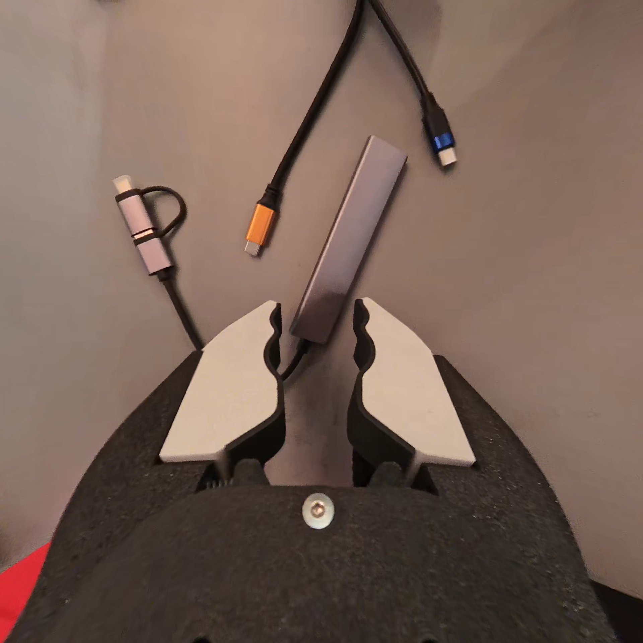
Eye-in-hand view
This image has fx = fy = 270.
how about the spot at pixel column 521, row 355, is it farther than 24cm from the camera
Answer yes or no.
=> no
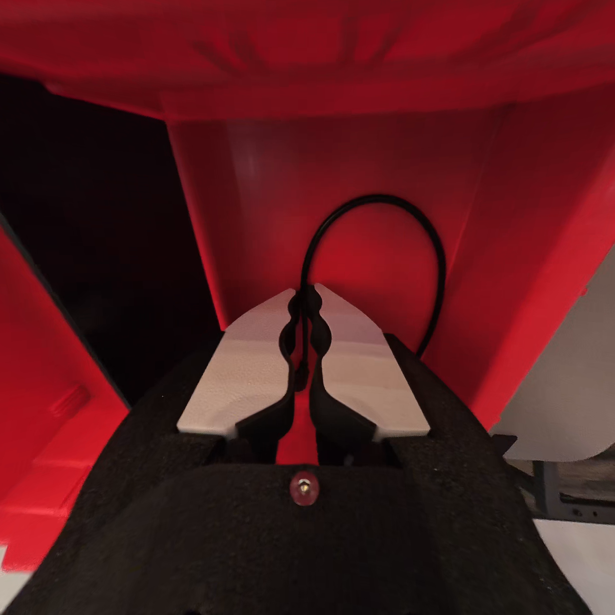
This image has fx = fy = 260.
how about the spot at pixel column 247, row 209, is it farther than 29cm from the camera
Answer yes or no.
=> no
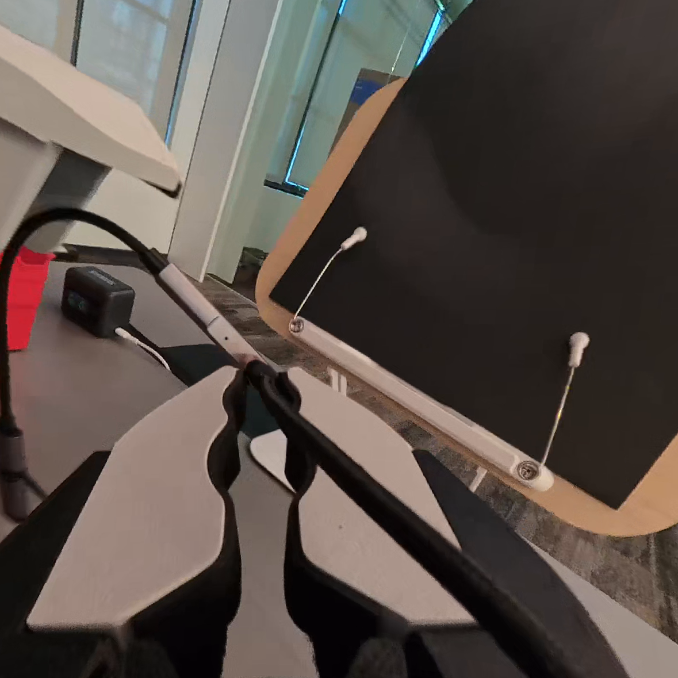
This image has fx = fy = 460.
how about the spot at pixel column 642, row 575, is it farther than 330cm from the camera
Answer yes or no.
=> no
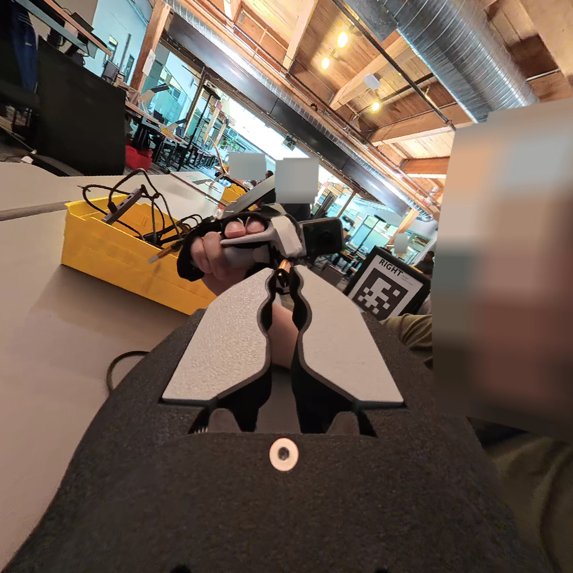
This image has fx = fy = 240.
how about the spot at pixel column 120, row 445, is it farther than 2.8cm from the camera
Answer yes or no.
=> yes
